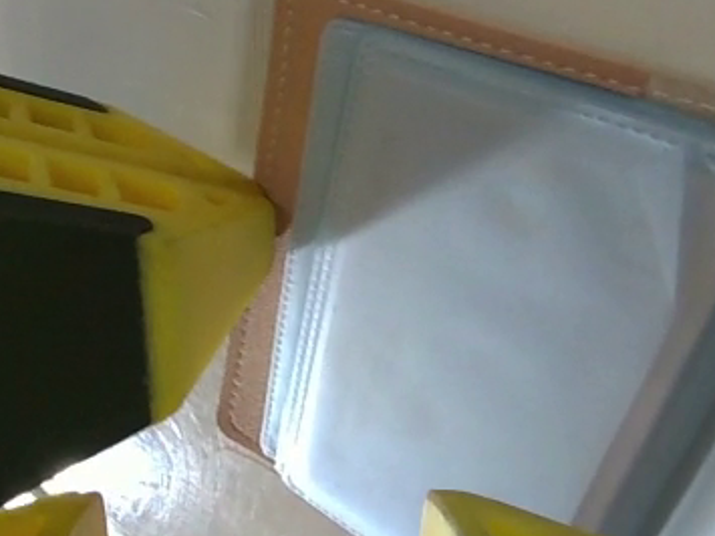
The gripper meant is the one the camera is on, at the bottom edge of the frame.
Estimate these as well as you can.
The pockets at pixel x=500, y=309 lie to the gripper's right.
Projected onto the approach axis, the distance from the fingertips to the pockets at pixel x=500, y=309 comes to 3 centimetres.
